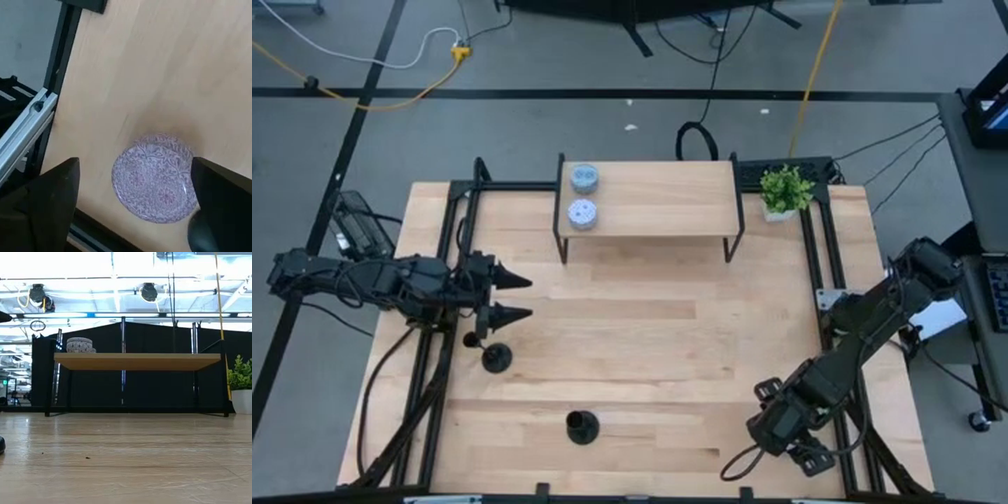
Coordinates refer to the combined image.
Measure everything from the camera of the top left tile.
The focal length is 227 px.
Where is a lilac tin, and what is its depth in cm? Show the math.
Position in the image: (157, 188)
Edge pixels: (149, 136), (157, 222)
Size in the image = sqrt((157 - 149)^2 + (222 - 136)^2) = 86 px
True size: about 6.0 cm
Distance from the camera = focal length * true size / size in the image = 227 * 6.0 / 86 = 15.8 cm
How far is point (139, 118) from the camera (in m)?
0.185
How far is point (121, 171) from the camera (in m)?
0.159
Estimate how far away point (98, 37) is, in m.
0.181
